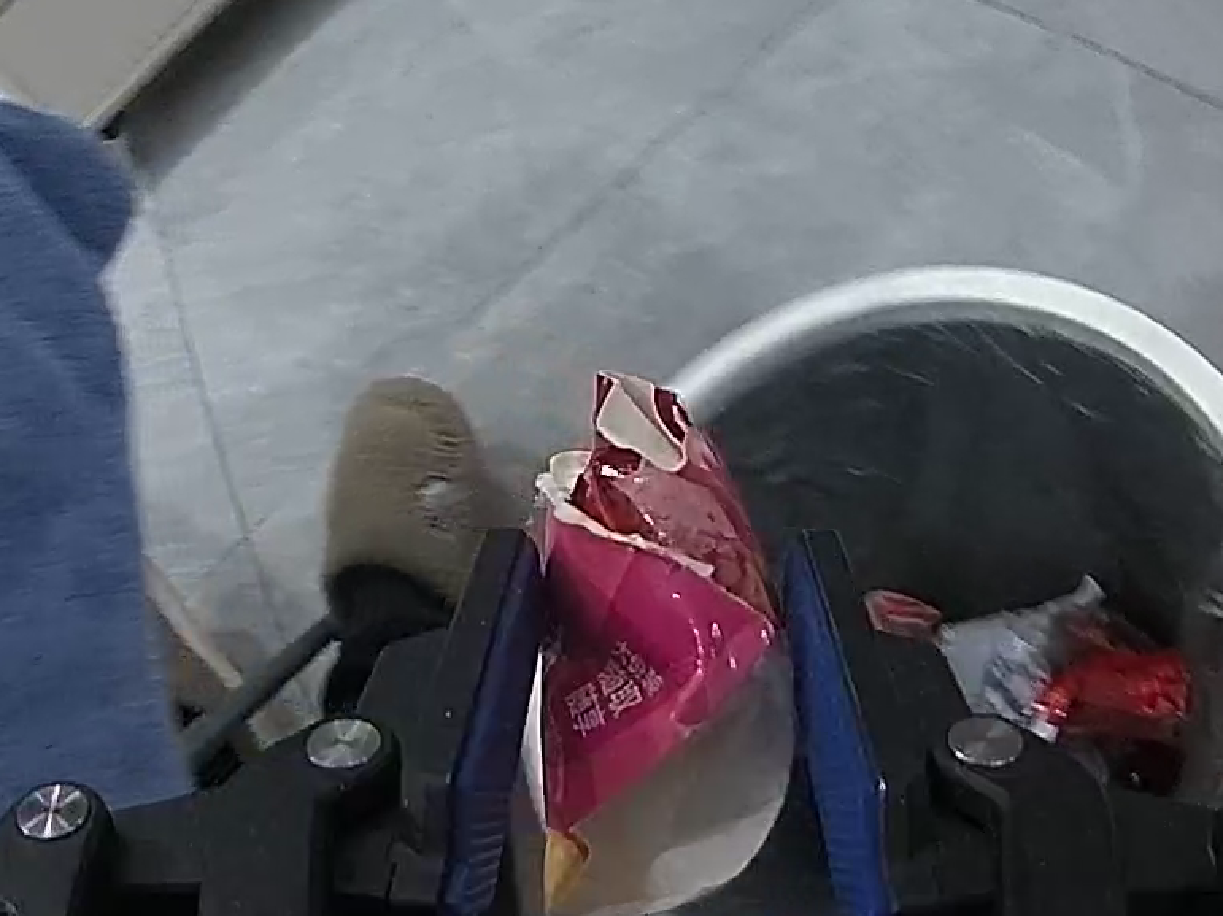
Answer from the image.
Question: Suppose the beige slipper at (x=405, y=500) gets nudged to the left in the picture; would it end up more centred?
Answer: No.

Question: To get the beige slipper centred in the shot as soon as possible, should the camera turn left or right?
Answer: Left.

